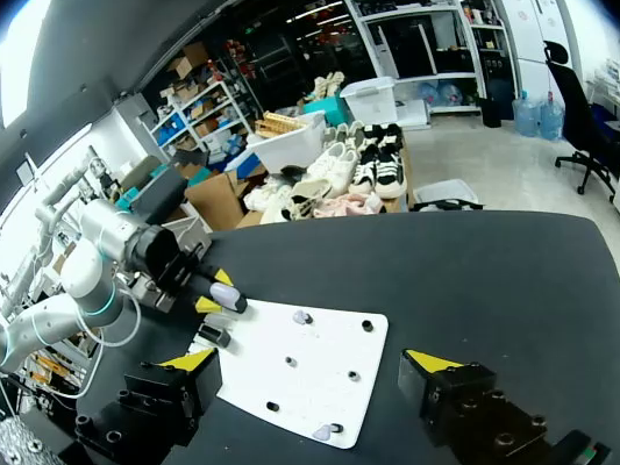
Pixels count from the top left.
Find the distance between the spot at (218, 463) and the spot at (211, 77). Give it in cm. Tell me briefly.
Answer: Just about 386.8 cm.
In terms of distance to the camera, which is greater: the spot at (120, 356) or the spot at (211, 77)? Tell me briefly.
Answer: The spot at (211, 77) is further.
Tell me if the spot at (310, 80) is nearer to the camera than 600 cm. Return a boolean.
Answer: True
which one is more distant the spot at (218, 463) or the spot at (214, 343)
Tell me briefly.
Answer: My answer is the spot at (214, 343).
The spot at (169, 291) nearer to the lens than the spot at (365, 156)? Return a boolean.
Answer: True
